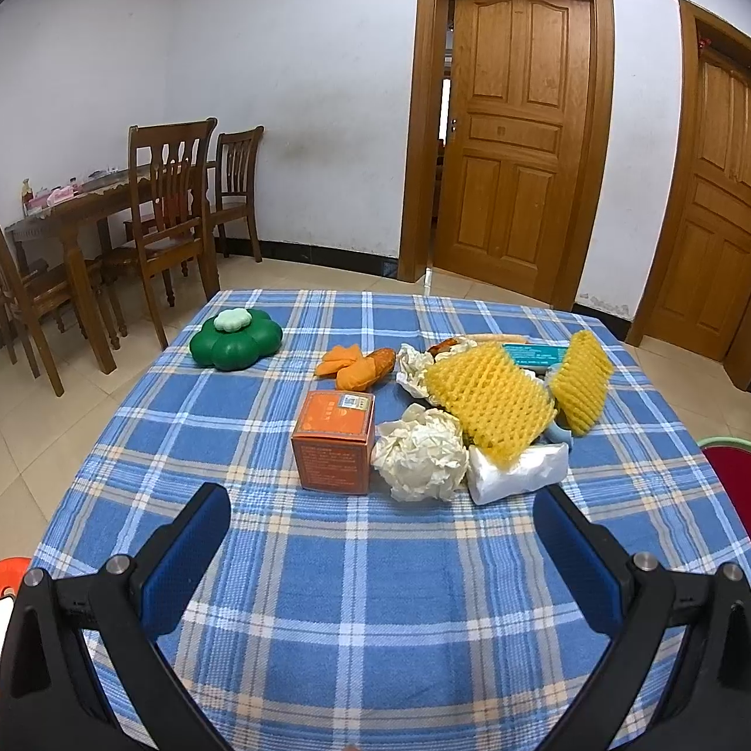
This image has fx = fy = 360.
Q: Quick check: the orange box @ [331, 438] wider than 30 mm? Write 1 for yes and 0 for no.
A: 1
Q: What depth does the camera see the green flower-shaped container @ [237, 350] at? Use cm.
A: 31.4 cm.
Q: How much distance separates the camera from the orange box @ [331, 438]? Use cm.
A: 19.7 cm.
